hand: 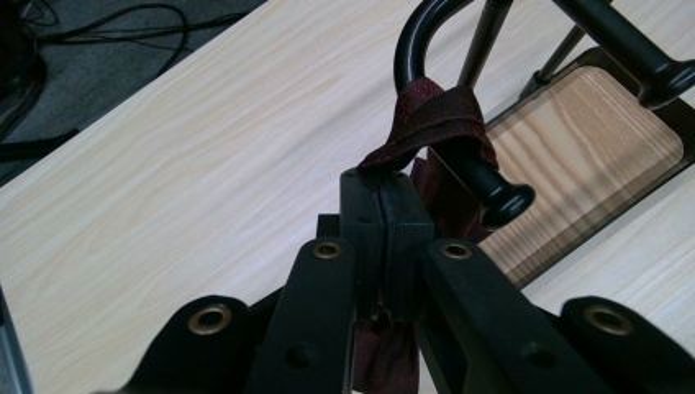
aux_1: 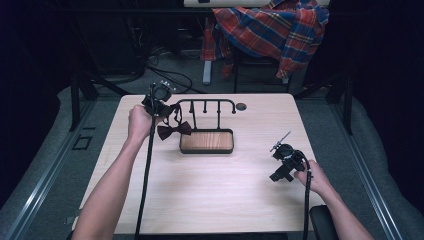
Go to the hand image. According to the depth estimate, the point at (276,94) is 315 mm from the camera.
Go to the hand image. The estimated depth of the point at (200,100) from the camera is 325 mm.
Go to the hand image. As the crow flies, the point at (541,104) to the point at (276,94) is 216 mm.
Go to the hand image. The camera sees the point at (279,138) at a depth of 303 mm.
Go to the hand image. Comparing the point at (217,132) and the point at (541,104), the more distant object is the point at (217,132).
